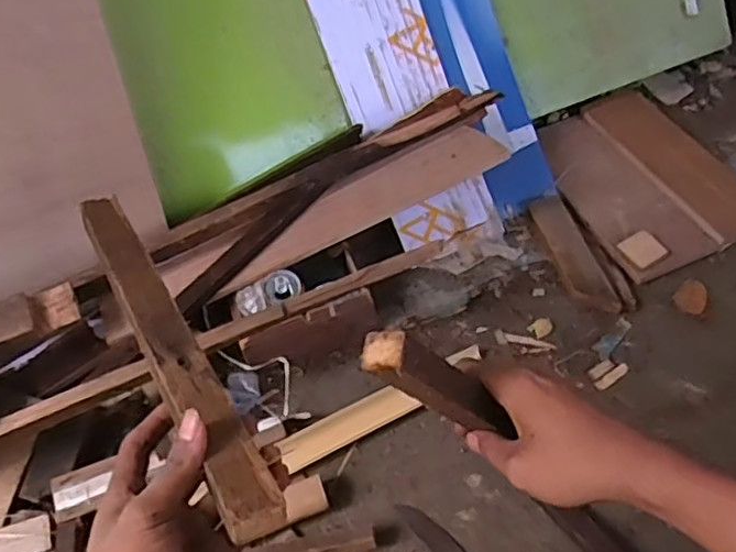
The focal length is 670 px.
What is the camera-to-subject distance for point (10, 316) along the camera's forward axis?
879mm

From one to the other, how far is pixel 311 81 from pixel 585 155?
0.499 metres

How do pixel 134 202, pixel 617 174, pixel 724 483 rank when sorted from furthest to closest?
pixel 617 174, pixel 134 202, pixel 724 483

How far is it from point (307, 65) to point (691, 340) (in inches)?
28.92

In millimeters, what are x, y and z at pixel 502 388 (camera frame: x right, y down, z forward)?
(87, 73, 435)

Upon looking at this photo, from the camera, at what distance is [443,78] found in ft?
3.610

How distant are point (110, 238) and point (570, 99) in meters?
0.951

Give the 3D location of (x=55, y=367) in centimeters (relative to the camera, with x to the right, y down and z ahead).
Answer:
(-46.0, 13.5, 99.3)

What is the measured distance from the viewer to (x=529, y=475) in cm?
41.8

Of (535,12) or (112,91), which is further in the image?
(535,12)

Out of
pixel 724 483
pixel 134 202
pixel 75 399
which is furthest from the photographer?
pixel 134 202

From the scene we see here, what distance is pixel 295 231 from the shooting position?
0.975 meters

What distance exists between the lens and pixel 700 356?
39.61 inches

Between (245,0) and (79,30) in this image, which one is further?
(245,0)

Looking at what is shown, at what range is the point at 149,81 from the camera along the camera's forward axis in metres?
1.017

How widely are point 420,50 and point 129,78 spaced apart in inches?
18.05

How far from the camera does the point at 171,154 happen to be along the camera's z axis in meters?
1.047

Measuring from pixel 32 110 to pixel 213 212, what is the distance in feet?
0.886

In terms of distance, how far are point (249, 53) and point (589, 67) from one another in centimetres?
61.6

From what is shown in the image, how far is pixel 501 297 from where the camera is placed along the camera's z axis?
3.519ft

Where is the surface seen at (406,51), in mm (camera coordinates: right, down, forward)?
(63, -367, 1091)

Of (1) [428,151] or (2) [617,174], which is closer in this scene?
(1) [428,151]

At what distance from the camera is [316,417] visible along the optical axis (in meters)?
0.979
